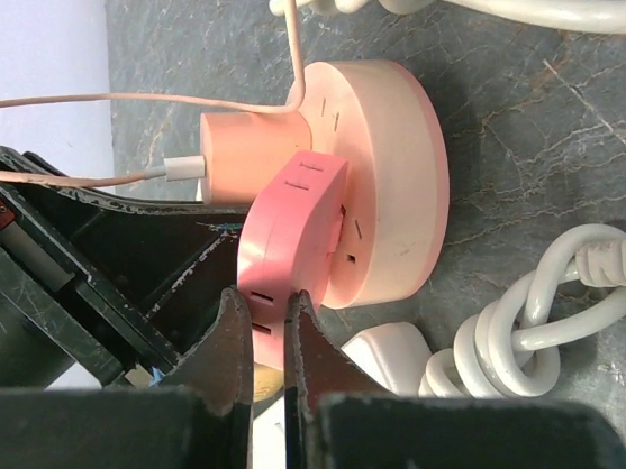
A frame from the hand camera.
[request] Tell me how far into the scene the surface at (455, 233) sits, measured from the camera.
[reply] Roughly 19.5cm from the viewpoint.
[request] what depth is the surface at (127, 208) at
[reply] About 17.3cm.
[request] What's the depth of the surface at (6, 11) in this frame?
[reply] It's roughly 63.2cm from the lens.
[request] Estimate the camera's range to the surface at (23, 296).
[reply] The depth is 15.5cm.
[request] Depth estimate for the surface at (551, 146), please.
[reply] 16.2cm.
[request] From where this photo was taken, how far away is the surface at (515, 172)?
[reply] The camera is 17.3cm from the surface at (515, 172).
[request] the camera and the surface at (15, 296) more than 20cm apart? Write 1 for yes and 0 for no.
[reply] 0
